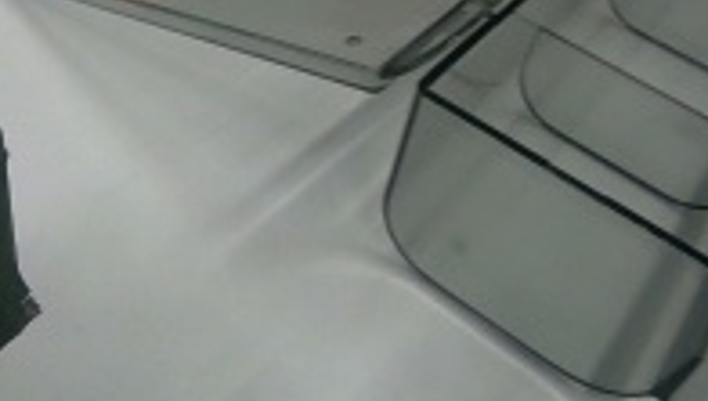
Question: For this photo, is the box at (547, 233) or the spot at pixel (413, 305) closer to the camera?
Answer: Of the box at (547, 233) and the spot at pixel (413, 305), the shallower in depth is the box at (547, 233).

